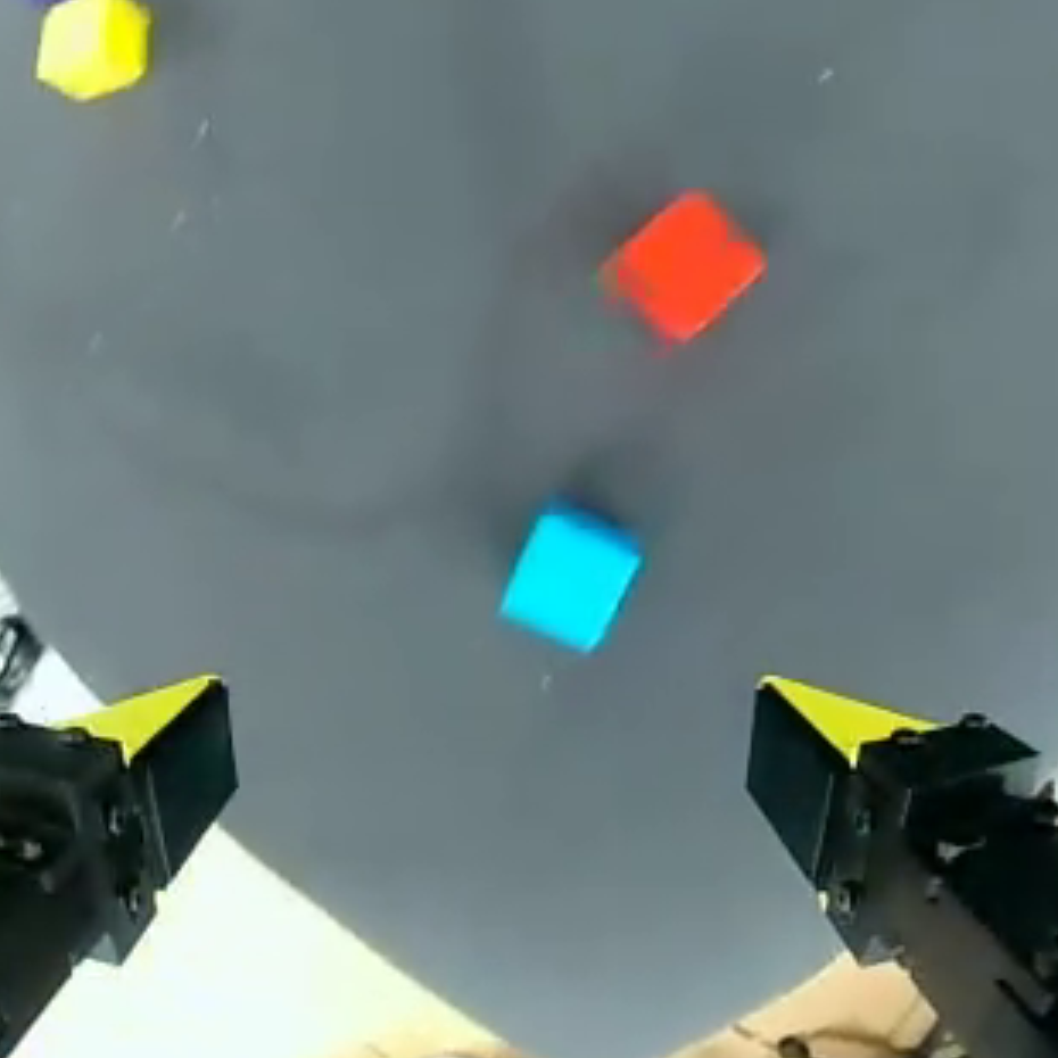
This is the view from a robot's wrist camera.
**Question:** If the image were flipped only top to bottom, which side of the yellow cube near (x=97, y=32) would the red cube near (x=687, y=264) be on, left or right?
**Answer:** Right

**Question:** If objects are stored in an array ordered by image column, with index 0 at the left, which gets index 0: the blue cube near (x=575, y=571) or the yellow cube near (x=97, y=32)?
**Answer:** The yellow cube

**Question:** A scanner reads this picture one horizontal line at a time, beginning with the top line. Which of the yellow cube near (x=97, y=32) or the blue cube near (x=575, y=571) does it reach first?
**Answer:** The yellow cube

